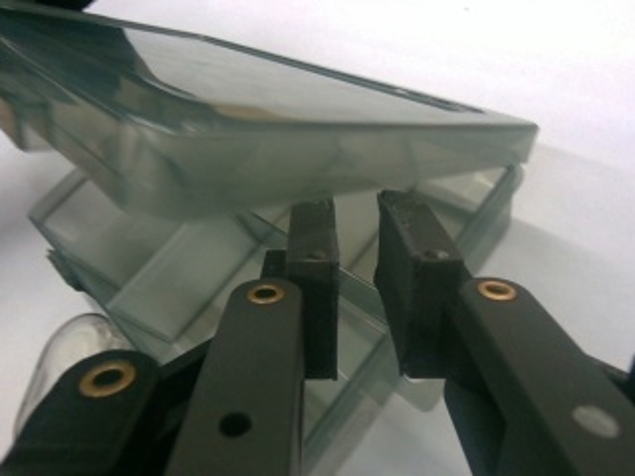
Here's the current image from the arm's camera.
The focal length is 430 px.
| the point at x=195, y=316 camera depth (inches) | 7.9 |
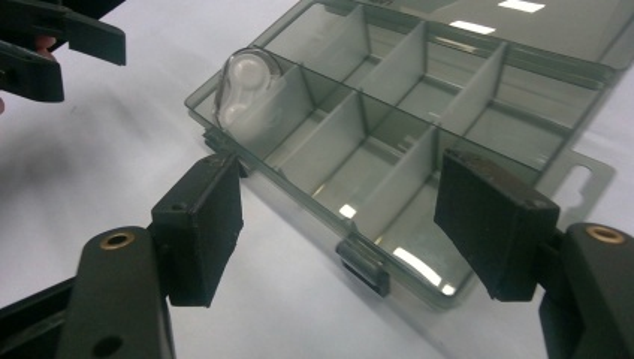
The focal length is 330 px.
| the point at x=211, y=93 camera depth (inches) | 8.5 |
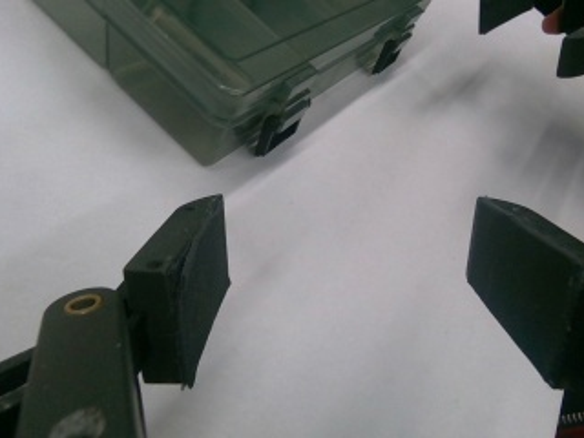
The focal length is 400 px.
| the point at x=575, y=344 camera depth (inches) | 2.8 |
